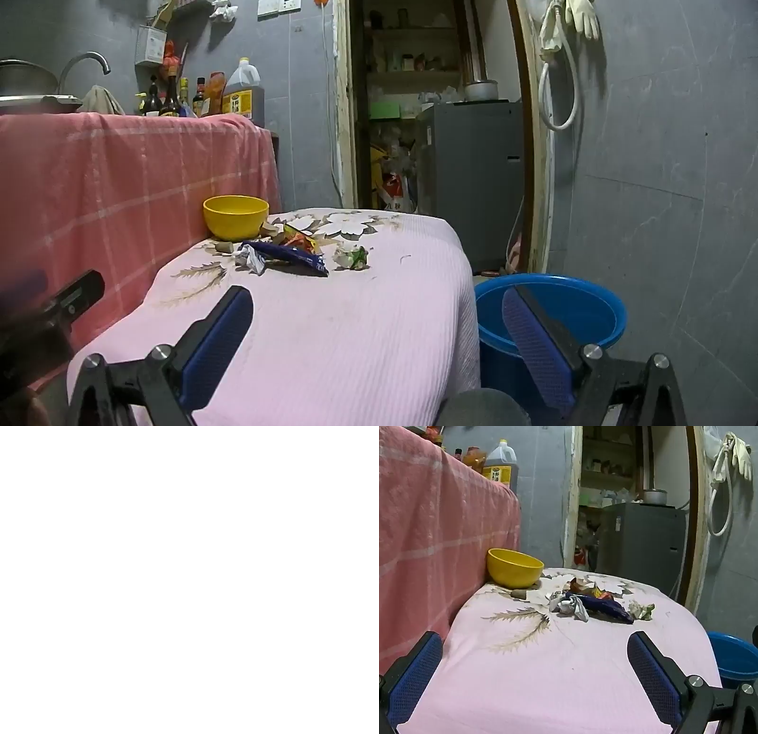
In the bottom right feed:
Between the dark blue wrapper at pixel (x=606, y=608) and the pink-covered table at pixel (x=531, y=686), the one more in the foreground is the pink-covered table.
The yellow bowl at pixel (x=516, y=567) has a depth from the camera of 45.0 centimeters.
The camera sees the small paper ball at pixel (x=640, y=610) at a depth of 37.9 centimeters.
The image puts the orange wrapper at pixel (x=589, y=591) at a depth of 39.1 centimeters.
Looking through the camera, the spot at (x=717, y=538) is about 96.7 centimeters away.
